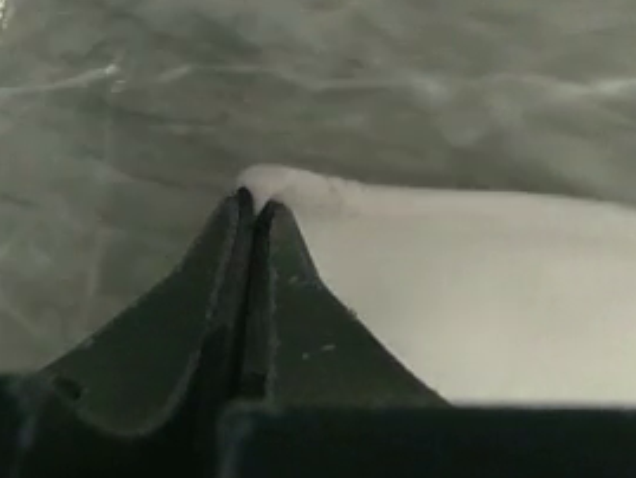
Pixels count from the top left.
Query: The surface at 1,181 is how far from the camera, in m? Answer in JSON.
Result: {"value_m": 0.189}
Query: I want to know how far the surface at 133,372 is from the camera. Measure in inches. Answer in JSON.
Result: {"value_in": 3.2}
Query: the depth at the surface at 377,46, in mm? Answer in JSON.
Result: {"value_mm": 207}
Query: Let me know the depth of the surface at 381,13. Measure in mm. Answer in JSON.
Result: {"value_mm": 206}
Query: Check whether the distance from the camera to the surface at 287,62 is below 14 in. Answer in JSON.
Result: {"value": true}
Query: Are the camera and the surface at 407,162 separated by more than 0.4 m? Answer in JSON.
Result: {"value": false}
